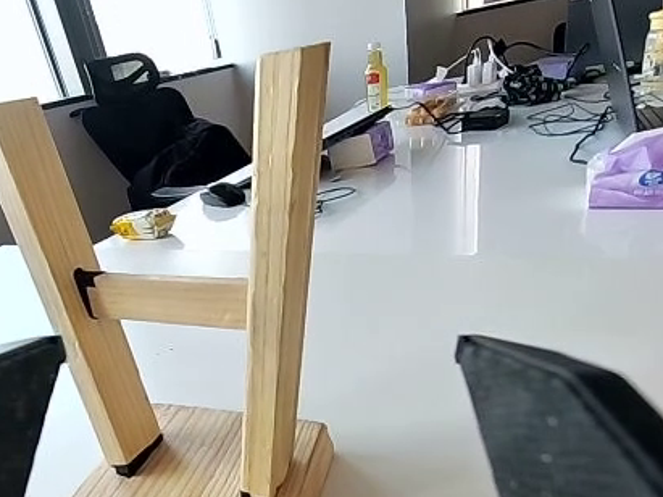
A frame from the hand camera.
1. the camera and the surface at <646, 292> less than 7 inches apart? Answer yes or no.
No
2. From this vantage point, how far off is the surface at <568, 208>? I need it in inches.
25.3 inches
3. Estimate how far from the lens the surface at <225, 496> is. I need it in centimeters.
23.2 centimeters
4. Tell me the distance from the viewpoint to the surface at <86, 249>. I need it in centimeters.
23.2 centimeters
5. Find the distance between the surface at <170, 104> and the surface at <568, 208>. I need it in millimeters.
1571 millimeters
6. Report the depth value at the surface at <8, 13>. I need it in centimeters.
169.8 centimeters
